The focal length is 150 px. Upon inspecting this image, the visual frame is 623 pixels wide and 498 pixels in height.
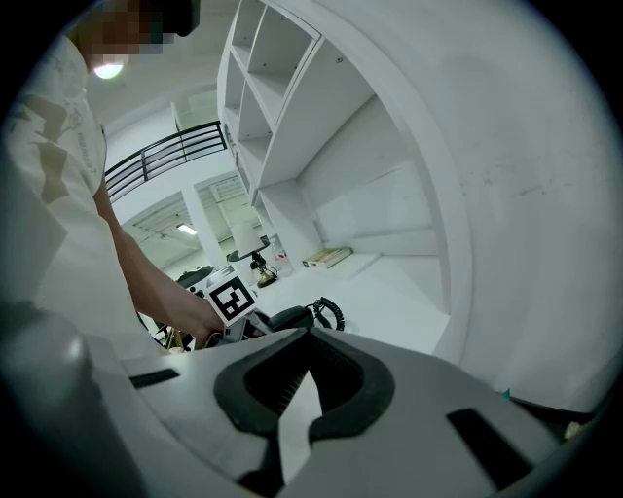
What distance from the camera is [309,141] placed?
44.8cm

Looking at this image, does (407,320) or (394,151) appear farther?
(394,151)

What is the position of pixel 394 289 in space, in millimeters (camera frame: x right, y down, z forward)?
(199, 92, 315)

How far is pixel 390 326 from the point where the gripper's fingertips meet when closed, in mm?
211

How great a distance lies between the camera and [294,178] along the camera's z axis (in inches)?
30.53

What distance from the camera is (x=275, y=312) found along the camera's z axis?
0.463 m

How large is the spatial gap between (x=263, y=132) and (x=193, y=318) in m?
0.891

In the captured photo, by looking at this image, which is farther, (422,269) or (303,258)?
(303,258)

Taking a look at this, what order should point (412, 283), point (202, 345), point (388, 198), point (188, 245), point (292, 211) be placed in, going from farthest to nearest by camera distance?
point (188, 245), point (292, 211), point (388, 198), point (412, 283), point (202, 345)

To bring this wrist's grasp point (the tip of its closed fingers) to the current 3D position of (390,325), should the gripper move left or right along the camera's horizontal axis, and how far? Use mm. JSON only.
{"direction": "right", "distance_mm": 151}

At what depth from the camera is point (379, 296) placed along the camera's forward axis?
322mm

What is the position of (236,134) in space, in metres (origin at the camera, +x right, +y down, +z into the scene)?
(-0.406, -0.631, 0.625)

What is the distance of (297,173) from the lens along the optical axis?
725 millimetres

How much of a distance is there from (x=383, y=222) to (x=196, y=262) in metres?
4.522

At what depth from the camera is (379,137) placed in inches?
13.58

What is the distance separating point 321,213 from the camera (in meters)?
0.757

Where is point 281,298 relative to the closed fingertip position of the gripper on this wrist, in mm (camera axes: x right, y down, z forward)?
(-107, 134, 450)

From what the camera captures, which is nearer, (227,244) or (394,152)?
(394,152)

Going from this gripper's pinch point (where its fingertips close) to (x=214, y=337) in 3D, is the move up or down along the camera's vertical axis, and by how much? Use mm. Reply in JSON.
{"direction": "down", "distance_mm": 89}

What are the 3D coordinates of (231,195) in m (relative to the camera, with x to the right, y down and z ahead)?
(-1.807, -1.244, 2.986)

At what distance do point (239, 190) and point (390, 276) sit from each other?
11.343 feet

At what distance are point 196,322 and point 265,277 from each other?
631mm

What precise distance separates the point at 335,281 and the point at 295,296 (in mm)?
155

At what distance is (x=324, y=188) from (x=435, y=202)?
1.830 ft

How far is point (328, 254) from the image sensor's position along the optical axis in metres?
0.705

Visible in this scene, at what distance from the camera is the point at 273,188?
0.733 m

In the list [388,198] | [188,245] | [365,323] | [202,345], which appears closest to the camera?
[202,345]
